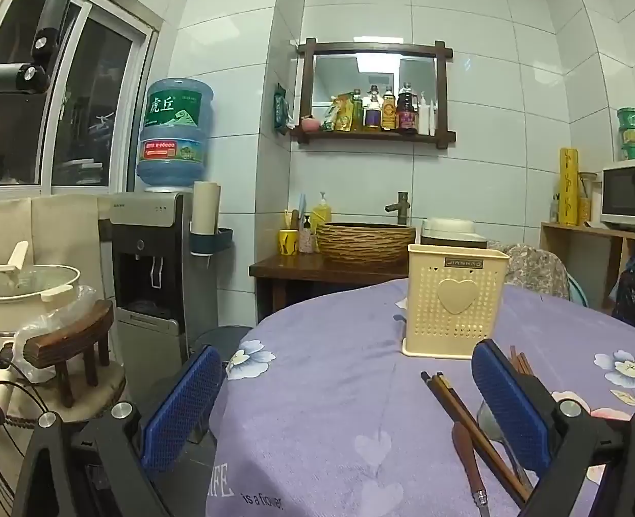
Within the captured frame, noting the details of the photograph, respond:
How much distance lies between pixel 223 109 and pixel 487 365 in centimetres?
124.6

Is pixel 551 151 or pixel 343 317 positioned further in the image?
pixel 551 151

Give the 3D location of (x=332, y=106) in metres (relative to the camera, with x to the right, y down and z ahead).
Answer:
(0.060, -0.700, 1.326)

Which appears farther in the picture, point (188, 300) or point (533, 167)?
point (533, 167)

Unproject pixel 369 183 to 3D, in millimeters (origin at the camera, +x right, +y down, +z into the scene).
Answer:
(239, -350, 1411)

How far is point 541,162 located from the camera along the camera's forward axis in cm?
120.9

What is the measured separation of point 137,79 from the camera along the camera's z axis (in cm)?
96.3

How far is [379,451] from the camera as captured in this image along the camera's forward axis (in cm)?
23.3

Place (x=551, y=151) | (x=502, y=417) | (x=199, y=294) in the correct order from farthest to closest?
(x=551, y=151)
(x=199, y=294)
(x=502, y=417)

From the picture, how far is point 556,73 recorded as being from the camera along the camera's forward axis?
1090mm

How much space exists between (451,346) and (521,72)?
156.7 cm

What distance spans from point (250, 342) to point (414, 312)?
24.4 cm

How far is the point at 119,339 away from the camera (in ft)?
3.272

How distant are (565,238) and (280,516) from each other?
1.676m

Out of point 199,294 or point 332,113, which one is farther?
point 332,113

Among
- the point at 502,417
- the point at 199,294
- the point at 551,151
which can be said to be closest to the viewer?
the point at 502,417

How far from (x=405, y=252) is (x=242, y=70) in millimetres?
946

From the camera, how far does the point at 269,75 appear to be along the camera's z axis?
42.32 inches

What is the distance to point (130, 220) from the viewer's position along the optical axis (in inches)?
35.80

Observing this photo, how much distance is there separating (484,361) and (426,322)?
0.331 metres

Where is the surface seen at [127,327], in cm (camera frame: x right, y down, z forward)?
(-70.4, 25.0, 97.8)

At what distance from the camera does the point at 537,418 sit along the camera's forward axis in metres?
0.058

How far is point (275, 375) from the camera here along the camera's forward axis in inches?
14.36
